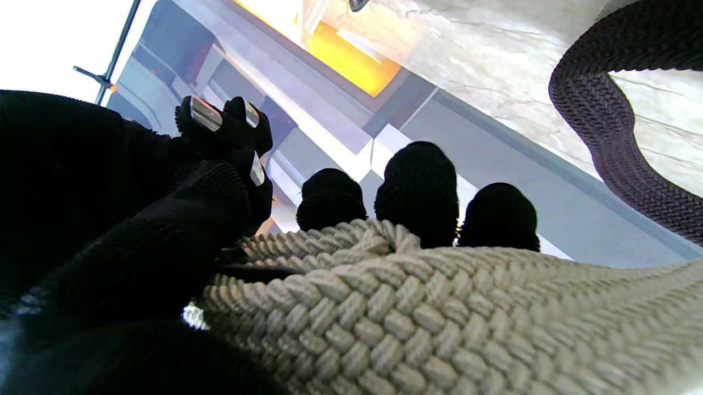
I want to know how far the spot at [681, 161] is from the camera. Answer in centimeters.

Its depth is about 19.5 cm.

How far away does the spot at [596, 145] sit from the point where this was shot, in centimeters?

Its depth is about 19.2 cm.

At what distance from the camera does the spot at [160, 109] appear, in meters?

Roughly 0.795 m from the viewpoint.

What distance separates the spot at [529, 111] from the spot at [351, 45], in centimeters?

35.3 cm

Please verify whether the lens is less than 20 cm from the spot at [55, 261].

Yes.

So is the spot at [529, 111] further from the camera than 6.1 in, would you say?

Yes.

